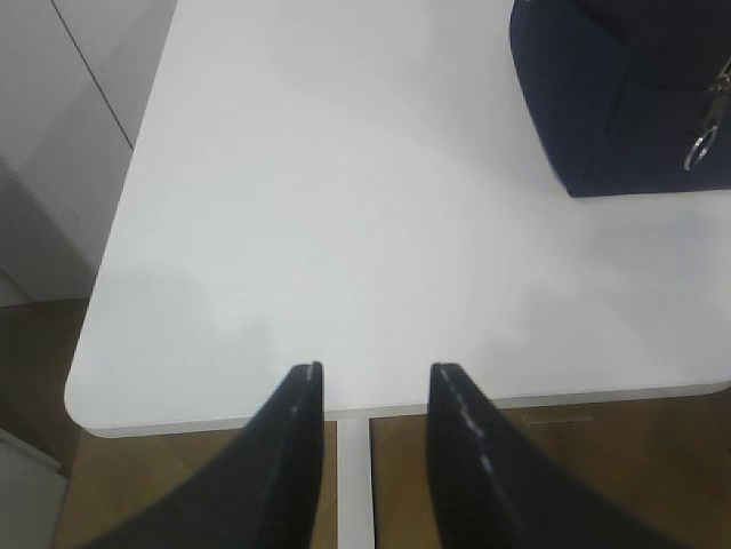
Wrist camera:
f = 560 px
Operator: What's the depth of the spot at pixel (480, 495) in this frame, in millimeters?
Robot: It's 74 mm away.
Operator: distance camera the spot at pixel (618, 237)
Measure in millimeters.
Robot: It's roughly 402 mm from the lens.
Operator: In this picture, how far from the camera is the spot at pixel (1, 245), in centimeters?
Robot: The camera is 113.0 cm from the spot at pixel (1, 245).
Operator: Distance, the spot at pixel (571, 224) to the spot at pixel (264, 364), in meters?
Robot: I'd say 0.240 m.
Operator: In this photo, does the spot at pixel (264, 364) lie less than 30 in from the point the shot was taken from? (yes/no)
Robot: Yes.
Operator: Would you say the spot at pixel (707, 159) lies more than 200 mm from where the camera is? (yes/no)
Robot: Yes.
